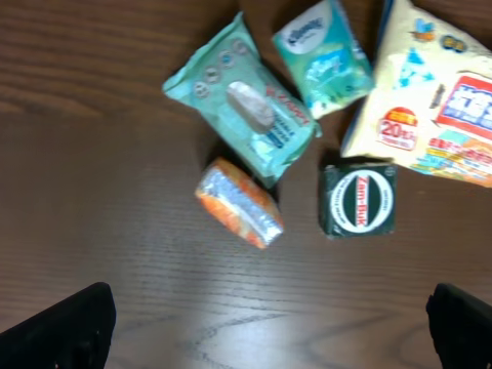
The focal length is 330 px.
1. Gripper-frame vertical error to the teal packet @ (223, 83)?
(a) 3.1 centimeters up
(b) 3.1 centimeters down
a
